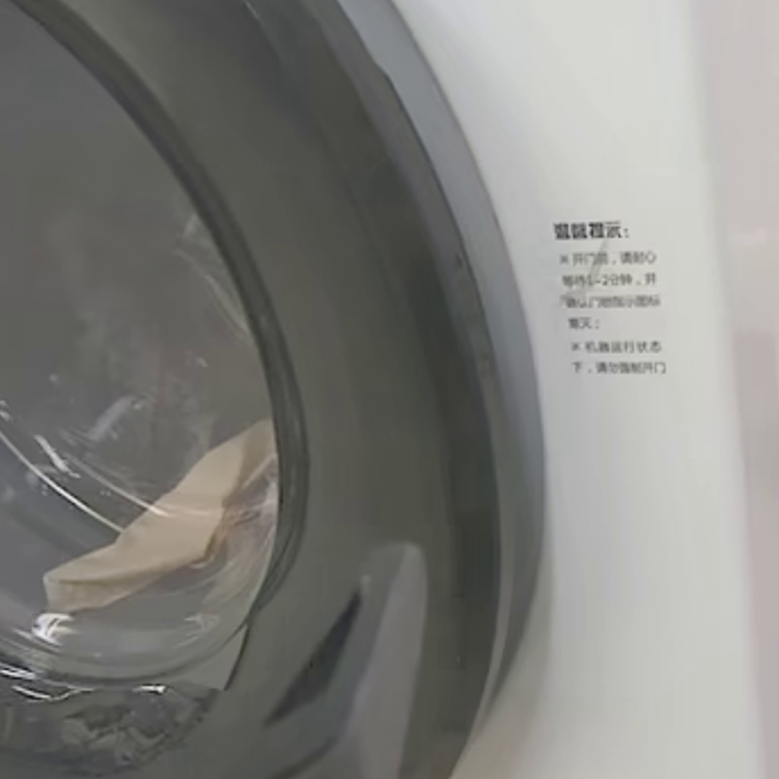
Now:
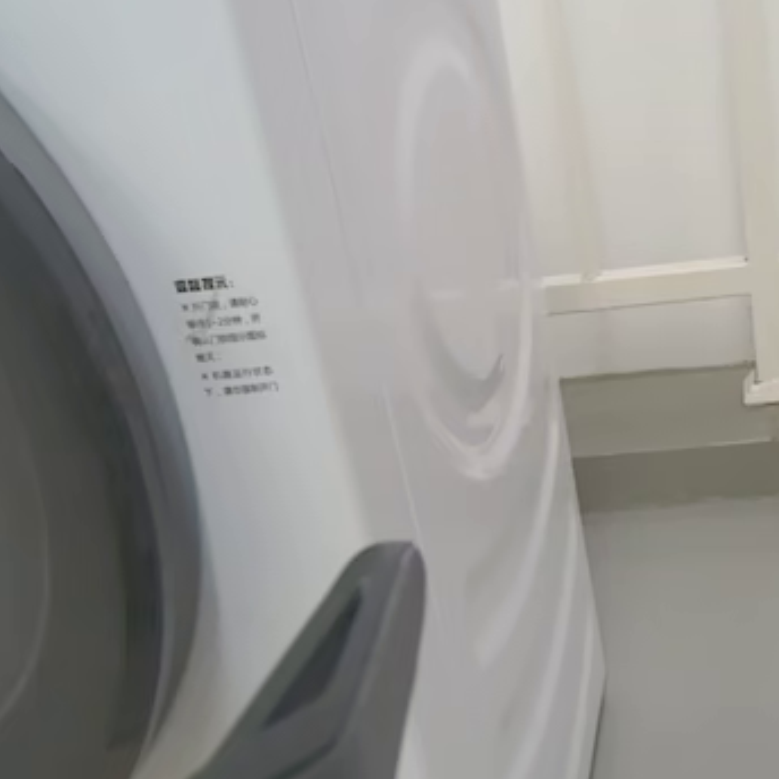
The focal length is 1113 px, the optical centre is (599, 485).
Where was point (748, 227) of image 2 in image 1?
out of view
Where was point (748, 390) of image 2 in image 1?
out of view
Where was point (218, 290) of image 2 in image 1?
[608, 240]
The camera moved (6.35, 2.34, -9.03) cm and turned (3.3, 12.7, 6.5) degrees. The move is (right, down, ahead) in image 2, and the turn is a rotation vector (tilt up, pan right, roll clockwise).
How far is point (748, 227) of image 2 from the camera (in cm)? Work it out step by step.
Match in image 1: out of view, so can't triangulate
Depth ~ 129.6 cm
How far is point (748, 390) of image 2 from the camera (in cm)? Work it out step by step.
Match in image 1: out of view, so can't triangulate
Depth ~ 134.8 cm
